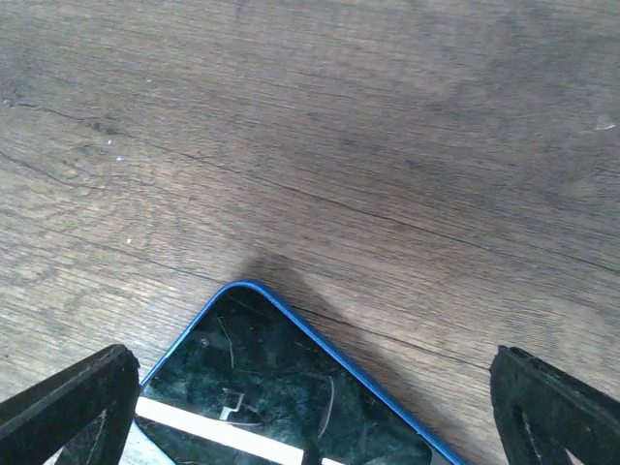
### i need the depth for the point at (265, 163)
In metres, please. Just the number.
0.135

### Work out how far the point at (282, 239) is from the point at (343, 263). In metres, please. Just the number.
0.023

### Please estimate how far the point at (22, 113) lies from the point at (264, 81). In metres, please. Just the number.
0.099

